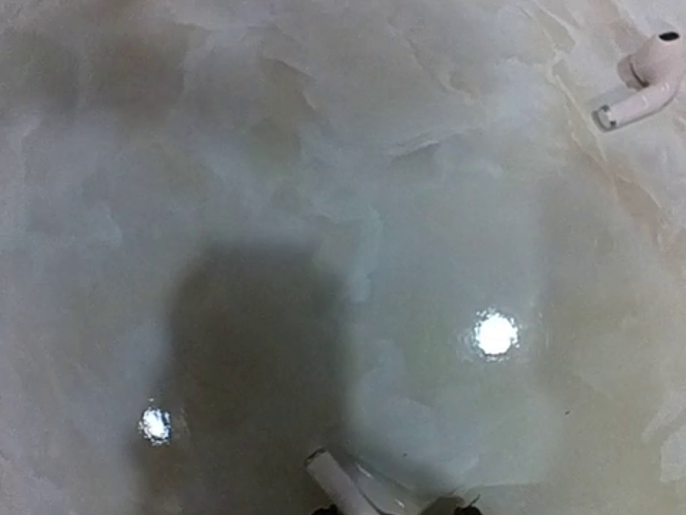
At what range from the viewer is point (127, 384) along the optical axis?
0.10 meters

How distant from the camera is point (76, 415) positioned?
103 mm

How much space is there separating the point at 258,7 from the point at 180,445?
0.11 meters

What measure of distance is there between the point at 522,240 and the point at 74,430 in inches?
4.50

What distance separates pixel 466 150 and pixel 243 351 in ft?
0.22

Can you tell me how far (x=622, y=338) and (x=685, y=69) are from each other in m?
0.07

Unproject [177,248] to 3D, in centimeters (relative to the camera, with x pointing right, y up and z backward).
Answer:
(-3.8, 0.2, -10.8)

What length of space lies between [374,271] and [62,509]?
99mm

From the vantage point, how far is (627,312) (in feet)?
0.32

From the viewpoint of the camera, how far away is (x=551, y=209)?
4.03 inches

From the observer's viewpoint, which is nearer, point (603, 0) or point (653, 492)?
point (653, 492)

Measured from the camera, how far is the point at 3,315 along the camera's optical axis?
0.357ft

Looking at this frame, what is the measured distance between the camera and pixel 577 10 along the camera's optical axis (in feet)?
0.36

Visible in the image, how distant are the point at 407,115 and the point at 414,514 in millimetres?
88

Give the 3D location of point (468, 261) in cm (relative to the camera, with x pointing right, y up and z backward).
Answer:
(2.6, -0.1, -10.2)

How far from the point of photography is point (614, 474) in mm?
91

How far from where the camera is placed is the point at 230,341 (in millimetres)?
103

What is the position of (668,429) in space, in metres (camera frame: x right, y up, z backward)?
(0.075, -0.040, -0.091)

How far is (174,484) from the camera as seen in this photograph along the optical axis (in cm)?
9.8
